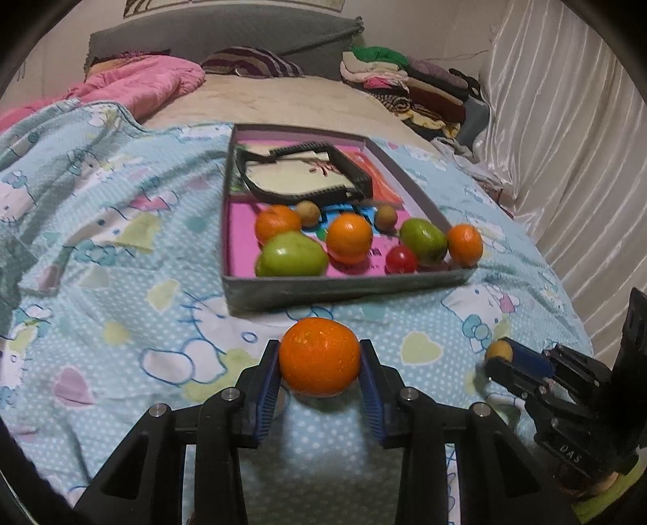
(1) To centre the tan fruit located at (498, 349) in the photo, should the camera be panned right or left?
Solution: Right
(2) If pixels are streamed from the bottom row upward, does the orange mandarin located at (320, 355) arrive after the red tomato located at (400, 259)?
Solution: No
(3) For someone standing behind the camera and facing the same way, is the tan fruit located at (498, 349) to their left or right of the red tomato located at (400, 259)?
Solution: Right
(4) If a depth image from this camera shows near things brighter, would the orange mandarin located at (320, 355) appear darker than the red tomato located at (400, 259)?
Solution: No
